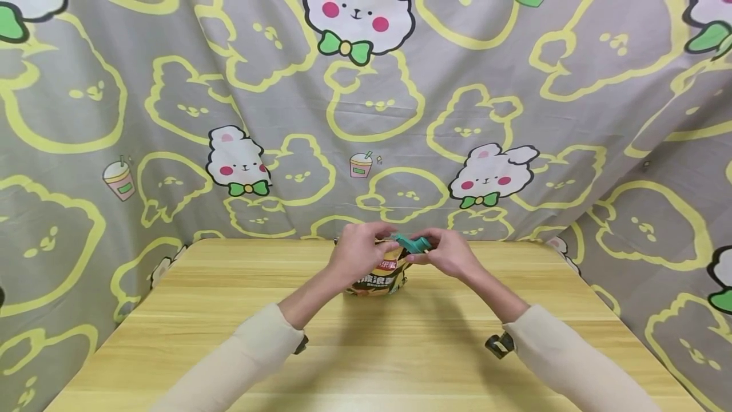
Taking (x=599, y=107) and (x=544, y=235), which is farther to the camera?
(x=544, y=235)

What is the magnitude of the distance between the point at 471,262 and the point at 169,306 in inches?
23.71

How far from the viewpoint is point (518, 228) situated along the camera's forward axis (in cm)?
72.2

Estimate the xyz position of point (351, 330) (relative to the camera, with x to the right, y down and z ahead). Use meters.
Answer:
(-0.028, 0.263, 0.510)

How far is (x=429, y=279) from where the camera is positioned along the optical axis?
63.6 cm

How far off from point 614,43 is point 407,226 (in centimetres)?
56.9

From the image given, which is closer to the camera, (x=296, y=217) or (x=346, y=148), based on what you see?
(x=346, y=148)

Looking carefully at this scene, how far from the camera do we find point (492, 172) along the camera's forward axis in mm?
650

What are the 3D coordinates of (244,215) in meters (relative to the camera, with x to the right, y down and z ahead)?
(-0.323, 0.025, 0.708)

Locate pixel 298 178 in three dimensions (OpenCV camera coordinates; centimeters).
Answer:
(-15.9, -7.5, 63.0)

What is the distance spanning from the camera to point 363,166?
2.107 ft

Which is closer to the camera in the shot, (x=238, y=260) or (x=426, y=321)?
(x=426, y=321)

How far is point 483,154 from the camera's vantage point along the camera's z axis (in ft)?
2.034

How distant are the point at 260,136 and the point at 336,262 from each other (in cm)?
36.0

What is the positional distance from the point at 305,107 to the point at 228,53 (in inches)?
6.42

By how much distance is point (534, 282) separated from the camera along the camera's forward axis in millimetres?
602

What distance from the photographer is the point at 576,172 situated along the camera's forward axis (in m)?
0.594

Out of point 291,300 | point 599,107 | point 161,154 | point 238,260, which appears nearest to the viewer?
point 291,300

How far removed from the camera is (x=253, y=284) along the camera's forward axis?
0.614 meters

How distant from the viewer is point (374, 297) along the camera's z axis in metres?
0.574

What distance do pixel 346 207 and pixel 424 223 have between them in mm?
217

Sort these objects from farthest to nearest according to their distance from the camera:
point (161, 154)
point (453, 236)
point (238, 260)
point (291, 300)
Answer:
point (238, 260)
point (161, 154)
point (453, 236)
point (291, 300)

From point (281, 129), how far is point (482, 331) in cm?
60.9
